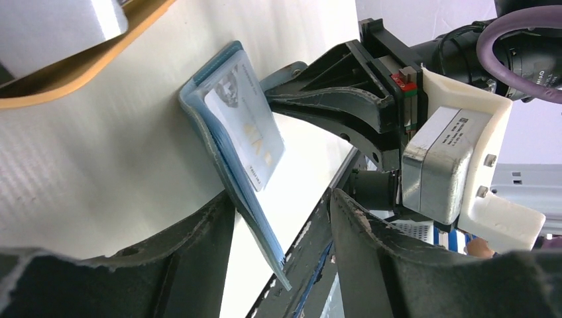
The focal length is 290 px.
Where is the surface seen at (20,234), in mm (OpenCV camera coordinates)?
(-98, 27, 105)

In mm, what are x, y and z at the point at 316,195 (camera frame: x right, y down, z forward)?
(38, 43, 354)

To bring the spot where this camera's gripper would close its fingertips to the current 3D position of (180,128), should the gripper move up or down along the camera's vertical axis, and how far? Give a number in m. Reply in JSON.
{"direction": "up", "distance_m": 0.037}

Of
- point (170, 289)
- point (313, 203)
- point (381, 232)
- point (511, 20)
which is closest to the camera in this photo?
point (170, 289)

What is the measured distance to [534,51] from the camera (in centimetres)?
17.5

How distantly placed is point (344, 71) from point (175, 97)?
127mm

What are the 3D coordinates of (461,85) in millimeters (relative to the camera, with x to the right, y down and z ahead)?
(88, -37, 142)

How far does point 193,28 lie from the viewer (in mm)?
183

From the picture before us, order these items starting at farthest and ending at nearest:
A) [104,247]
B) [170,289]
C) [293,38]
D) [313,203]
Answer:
[313,203]
[293,38]
[104,247]
[170,289]

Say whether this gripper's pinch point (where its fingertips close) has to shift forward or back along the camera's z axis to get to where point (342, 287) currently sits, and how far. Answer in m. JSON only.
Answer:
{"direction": "back", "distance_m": 0.034}

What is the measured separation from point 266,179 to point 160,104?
4.04 inches

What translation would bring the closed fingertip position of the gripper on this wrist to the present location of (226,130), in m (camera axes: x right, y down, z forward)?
(-0.035, -0.037, 0.032)

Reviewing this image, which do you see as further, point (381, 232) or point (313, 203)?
point (313, 203)

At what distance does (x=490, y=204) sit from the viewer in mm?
134

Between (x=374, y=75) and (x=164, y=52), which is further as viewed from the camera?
(x=374, y=75)

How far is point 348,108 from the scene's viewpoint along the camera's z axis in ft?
0.648

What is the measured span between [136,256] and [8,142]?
7.9cm

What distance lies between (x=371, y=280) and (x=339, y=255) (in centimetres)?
4.4

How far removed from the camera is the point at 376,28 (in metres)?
0.213

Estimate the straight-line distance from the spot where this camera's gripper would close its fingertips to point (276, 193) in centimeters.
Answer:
12.2

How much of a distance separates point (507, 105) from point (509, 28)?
7.1 cm

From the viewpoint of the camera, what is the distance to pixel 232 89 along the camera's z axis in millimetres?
193

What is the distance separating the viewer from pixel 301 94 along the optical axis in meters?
0.221

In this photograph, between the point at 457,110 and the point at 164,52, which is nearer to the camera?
the point at 457,110

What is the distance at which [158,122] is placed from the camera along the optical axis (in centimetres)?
15.8

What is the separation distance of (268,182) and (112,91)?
149 millimetres

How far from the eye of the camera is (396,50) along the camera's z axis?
0.623 ft
